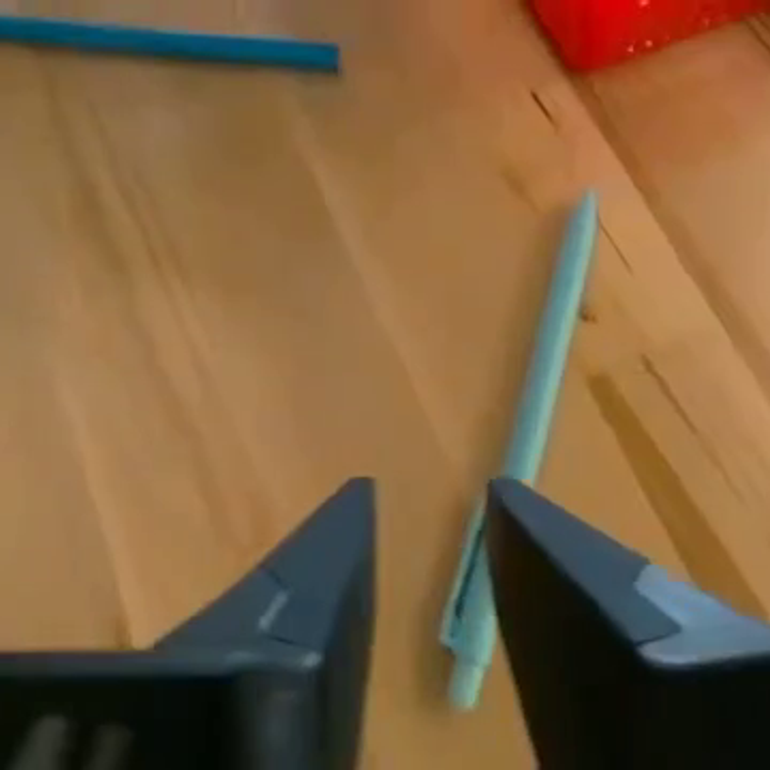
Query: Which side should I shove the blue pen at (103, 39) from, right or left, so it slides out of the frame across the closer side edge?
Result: right
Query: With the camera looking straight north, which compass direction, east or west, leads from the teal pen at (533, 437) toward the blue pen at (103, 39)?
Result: west
